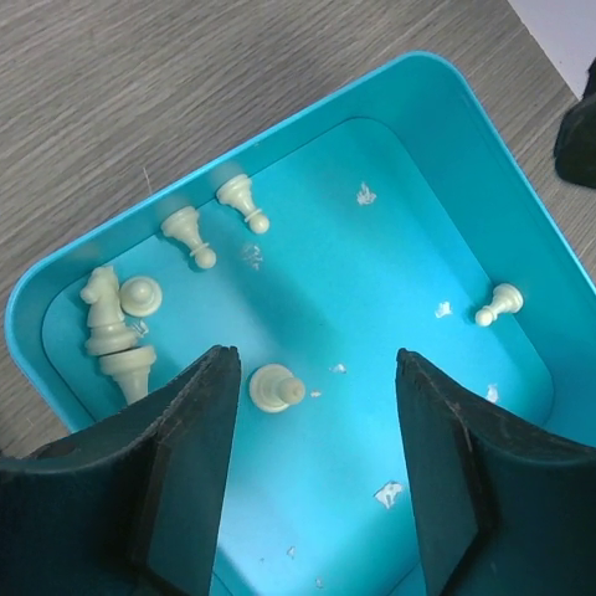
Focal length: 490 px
Which would be closer to the fingertips, the off-white pawn seen at (126, 366) or the small pawn seen at (507, 298)?
(A) the off-white pawn (B) the small pawn
(A)
Question for the scene: gripper goes 20 cm ahead in its facing direction — is the blue tray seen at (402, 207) still beyond it?
(A) Yes (B) No
(B)
Checking alignment with the white pawn seen at (234, 193): does the arm go left or right?
(A) left (B) right
(A)
Is the blue tray located on the left relative to the gripper in this image?
(A) Yes (B) No
(B)
